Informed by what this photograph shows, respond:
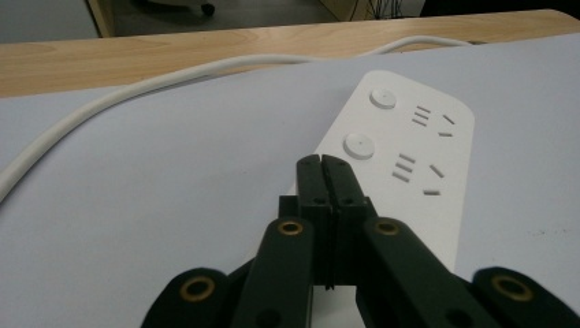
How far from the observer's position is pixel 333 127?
0.476 feet

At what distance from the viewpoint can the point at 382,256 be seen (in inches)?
2.43

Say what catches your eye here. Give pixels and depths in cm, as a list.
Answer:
- round button (359, 145): 13.7 cm
- strip (411, 146): 14.3 cm

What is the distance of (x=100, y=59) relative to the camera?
235 millimetres

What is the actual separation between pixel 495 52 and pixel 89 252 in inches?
14.33

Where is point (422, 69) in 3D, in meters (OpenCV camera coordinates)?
(0.113, -0.080, 0.249)

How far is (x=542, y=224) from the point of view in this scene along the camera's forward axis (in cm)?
16.3

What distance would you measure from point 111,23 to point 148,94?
55.10 inches

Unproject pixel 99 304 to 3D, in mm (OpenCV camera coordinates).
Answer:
(-72, 53, 111)

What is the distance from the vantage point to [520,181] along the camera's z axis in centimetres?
18.2

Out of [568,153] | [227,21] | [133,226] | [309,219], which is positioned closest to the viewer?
[309,219]

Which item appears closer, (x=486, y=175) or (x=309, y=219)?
(x=309, y=219)

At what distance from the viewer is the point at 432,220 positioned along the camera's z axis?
11.8cm

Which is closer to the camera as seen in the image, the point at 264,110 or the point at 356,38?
the point at 264,110

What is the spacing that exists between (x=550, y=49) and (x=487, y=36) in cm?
6.9

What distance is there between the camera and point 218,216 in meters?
0.140

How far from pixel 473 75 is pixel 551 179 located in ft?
0.363

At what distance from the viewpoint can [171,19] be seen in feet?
4.849
